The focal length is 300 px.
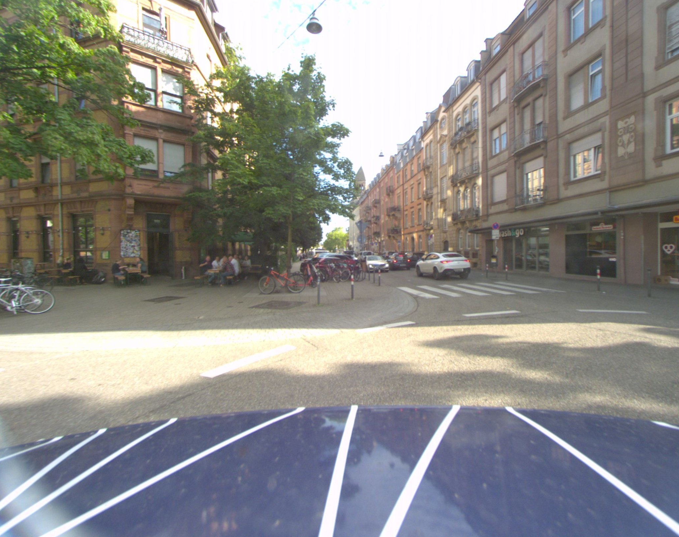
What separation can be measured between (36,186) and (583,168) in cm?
2887

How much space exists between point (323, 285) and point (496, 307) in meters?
8.68

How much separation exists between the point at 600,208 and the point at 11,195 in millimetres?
31466

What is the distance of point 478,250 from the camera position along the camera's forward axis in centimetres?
2410

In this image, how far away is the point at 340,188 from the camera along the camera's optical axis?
12910 millimetres

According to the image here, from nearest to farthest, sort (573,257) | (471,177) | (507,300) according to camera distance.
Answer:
(507,300) → (573,257) → (471,177)

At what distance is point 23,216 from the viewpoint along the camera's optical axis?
18.0m

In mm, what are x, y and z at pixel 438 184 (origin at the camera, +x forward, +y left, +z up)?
(31471, -10797, 9024)

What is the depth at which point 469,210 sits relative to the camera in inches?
983

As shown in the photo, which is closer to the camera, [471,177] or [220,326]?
[220,326]

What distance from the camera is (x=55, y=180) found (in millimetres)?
16882

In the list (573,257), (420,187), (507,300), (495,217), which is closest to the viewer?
(507,300)

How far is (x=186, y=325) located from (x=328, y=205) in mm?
6785

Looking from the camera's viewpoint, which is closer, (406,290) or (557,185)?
(406,290)

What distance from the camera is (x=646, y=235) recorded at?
445 inches

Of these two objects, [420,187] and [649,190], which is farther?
[420,187]

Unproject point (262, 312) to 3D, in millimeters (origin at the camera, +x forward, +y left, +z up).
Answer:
(8708, 2137, -1231)

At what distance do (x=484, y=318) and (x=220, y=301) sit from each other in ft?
27.1

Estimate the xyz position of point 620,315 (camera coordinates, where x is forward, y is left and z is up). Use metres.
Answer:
(7.30, -7.16, -1.18)

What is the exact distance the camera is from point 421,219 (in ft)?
126

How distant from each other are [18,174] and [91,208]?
22.6 feet

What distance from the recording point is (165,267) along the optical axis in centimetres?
2011

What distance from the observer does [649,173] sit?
36.4 ft
